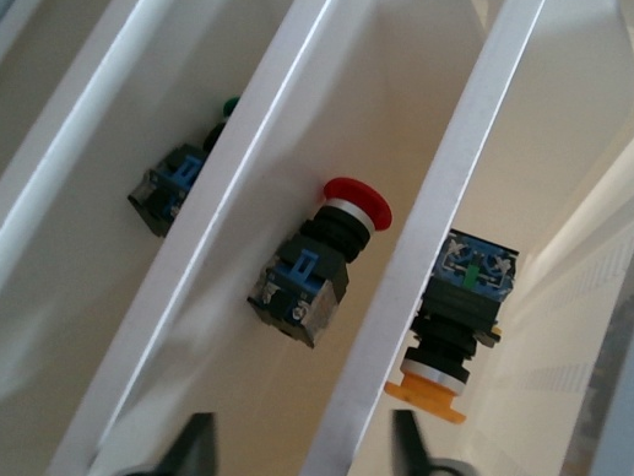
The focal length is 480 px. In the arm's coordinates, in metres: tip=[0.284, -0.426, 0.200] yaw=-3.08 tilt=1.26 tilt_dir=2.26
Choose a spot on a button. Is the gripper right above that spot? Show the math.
Button: at (448, 335)
Spot straight below the gripper: (185, 368)
Error right in the picture ~ 0.072 m
Error up in the picture ~ -0.028 m (measured parallel to the ground, though from here the point appears above the landing spot)
Picture right, in the arm's axes = (cos(yaw), sin(yaw)) = (cos(-3.08), sin(-3.08)) = (-0.998, -0.062)
Picture up, in the arm's axes = (-sin(yaw), cos(yaw)) = (0.062, -0.998)
Move = error right * picture right + error up * picture up = 0.072 * (-0.998, -0.062) + (-0.028) * (0.062, -0.998) = (-0.074, 0.023) m
New position = tip + move = (0.284, -0.426) + (-0.074, 0.023) = (0.210, -0.403) m
Length of the move = sqrt((-0.074)**2 + 0.023**2) = 0.077 m
Lined up (within 0.02 m)? 0.077 >= 0.02, so no
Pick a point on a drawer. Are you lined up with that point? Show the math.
Drawer: at (453, 138)
Spot straight below the gripper: (185, 368)
Error right in the picture ~ 0.082 m
Error up in the picture ~ 0.073 m
Picture right, in the arm's axes = (cos(yaw), sin(yaw)) = (cos(-3.08), sin(-3.08)) = (-0.998, -0.062)
Picture up, in the arm's axes = (-sin(yaw), cos(yaw)) = (0.062, -0.998)
Move = error right * picture right + error up * picture up = 0.082 * (-0.998, -0.062) + 0.073 * (0.062, -0.998) = (-0.077, -0.078) m
New position = tip + move = (0.284, -0.426) + (-0.077, -0.078) = (0.207, -0.504) m
Length of the move = sqrt((-0.077)**2 + (-0.078)**2) = 0.110 m
Lined up (within 0.02 m)? 0.110 >= 0.02, so no
